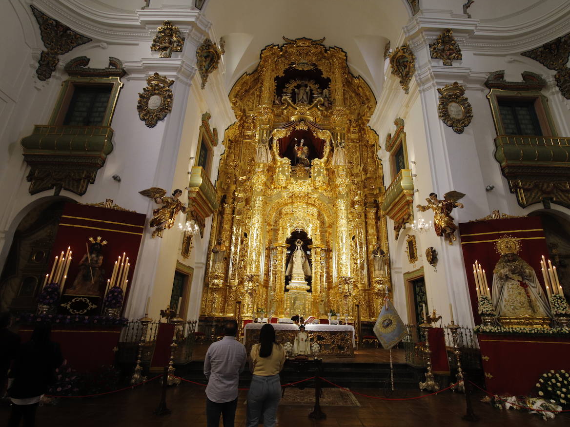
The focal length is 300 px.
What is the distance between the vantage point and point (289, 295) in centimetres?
1330

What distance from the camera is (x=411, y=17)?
35.2ft

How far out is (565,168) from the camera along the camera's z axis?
8.66m

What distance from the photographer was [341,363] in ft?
24.0

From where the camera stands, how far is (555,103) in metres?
9.81

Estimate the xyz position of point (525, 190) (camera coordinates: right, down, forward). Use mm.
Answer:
(7122, -671, 8579)

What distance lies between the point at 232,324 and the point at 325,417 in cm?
263

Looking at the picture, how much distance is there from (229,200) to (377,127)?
319 inches

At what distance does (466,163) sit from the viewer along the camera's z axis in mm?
8656

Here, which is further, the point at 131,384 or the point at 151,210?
the point at 151,210

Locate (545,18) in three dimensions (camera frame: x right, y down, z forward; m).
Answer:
(8.95, -6.70, 9.98)

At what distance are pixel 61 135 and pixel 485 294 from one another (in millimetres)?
12363

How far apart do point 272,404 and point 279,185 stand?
40.5 ft

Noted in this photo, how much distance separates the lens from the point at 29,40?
9.92m

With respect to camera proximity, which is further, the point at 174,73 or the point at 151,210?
the point at 174,73

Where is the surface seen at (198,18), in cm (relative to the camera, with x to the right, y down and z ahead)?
(-298, -678, 1061)

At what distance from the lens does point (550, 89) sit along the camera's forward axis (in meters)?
9.96

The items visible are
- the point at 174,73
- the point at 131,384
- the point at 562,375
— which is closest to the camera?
the point at 562,375

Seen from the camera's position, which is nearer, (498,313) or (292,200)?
(498,313)

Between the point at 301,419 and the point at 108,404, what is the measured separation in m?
3.29

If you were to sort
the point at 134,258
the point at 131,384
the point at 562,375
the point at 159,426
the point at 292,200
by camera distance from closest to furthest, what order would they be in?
1. the point at 159,426
2. the point at 562,375
3. the point at 131,384
4. the point at 134,258
5. the point at 292,200

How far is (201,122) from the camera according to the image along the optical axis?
1172cm

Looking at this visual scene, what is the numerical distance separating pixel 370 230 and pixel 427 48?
740cm
